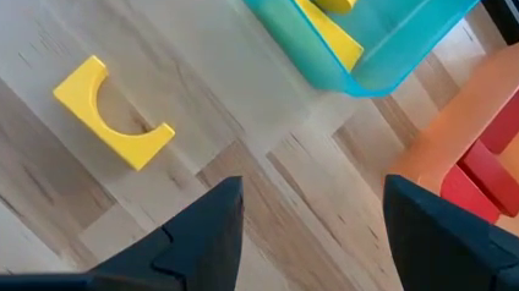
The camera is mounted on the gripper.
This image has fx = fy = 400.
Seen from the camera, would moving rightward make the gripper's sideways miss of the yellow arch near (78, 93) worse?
yes
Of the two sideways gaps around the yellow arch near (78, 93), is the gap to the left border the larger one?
no
